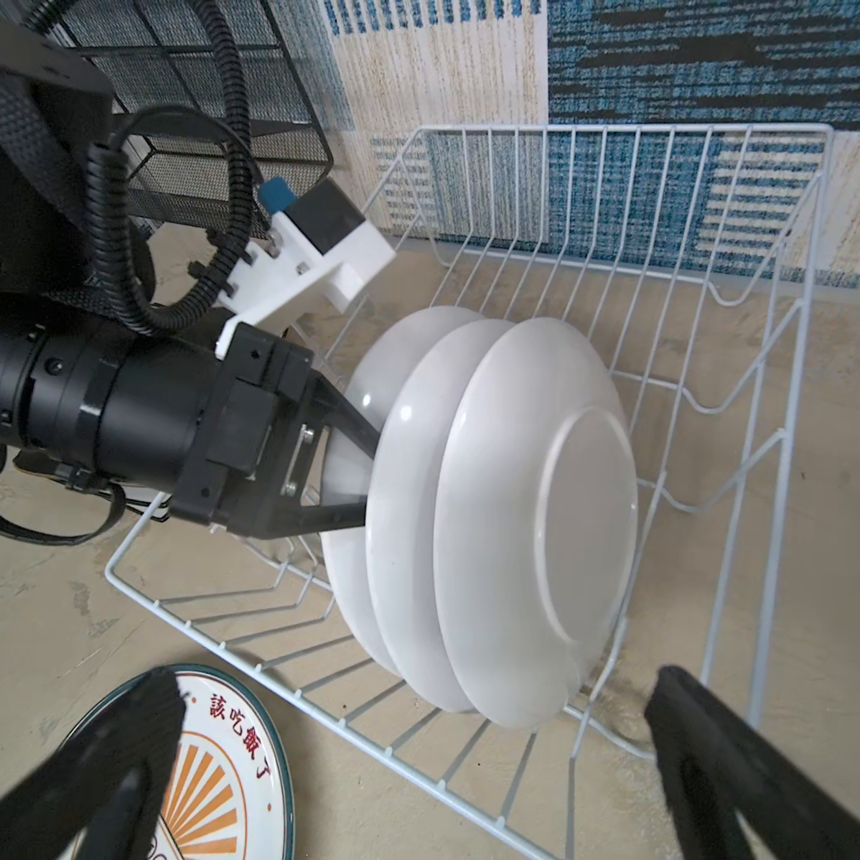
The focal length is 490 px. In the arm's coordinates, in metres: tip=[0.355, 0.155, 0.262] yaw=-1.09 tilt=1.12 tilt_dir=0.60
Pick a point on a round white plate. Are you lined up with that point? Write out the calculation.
Round white plate: at (398, 351)
Where the gripper would land if it went straight down: (512, 774)
Gap right in the image ≈ -0.021 m
Gap up in the image ≈ 0.150 m
Image right, in the arm's axes = (cos(yaw), sin(yaw)) = (cos(-1.09), sin(-1.09)) = (0.462, -0.887)
Image up, in the arm's axes = (-sin(yaw), cos(yaw)) = (0.887, 0.462)
Move = gap right × image right + gap up × image up = -0.021 × (0.462, -0.887) + 0.150 × (0.887, 0.462) = (0.123, 0.088) m
New position = tip + move = (0.355, 0.155) + (0.123, 0.088) = (0.478, 0.243) m
Length of the move = √(0.123² + 0.088²) = 0.151 m
Lined up (within 0.02 m)? 0.151 ≥ 0.02, so no
